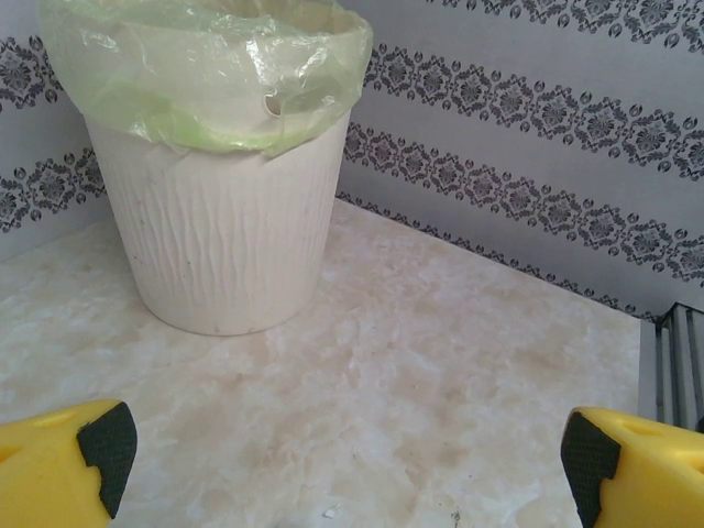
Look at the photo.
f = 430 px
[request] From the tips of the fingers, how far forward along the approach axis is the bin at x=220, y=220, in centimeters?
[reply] 27.2
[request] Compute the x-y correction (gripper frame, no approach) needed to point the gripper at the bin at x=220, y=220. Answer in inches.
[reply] left 4.2 and down 2.0
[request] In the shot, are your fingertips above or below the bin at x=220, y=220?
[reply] below
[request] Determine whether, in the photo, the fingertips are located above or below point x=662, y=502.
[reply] above
